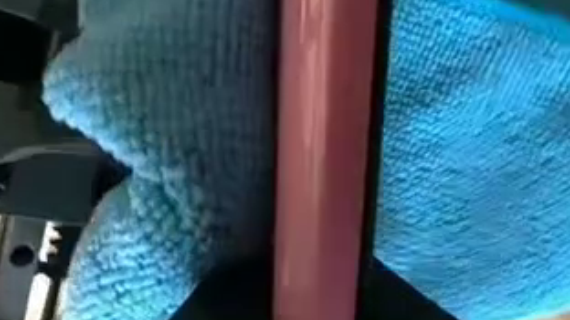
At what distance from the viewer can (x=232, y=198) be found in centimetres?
8.1

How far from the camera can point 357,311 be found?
0.231ft

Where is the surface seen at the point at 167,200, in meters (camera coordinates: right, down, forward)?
(-0.016, 0.005, 0.079)

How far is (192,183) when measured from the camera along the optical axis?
0.078 meters

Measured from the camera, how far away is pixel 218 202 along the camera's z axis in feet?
0.261

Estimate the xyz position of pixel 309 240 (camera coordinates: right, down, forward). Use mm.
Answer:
(3, 9, 67)

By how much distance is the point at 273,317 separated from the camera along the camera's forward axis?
70 mm

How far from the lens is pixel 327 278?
68mm

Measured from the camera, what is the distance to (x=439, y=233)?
13.8 cm

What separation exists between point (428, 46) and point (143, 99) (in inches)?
2.73

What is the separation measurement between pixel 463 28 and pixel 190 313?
8.8 cm

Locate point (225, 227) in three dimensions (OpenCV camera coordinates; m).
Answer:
(-0.008, 0.009, 0.081)

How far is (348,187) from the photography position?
2.66 inches

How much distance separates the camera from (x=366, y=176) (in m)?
0.069

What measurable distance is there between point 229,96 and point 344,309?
0.031 meters
